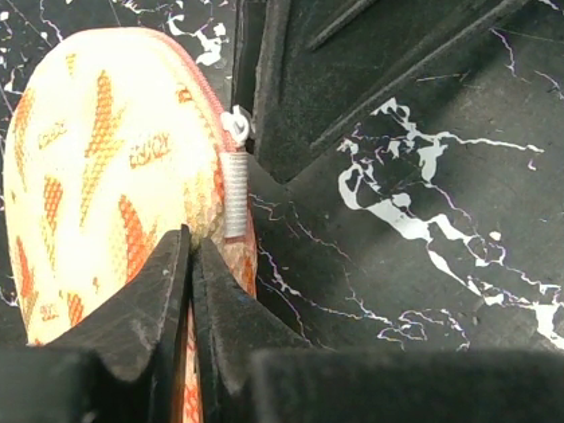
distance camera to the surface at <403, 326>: 28.2 cm
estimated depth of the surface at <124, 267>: 17.4 cm
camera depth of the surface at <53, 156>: 19.2 cm
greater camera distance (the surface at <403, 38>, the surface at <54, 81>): The surface at <54, 81>
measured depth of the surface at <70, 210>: 18.8 cm
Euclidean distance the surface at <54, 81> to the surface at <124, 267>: 7.3 cm
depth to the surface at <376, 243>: 28.8 cm
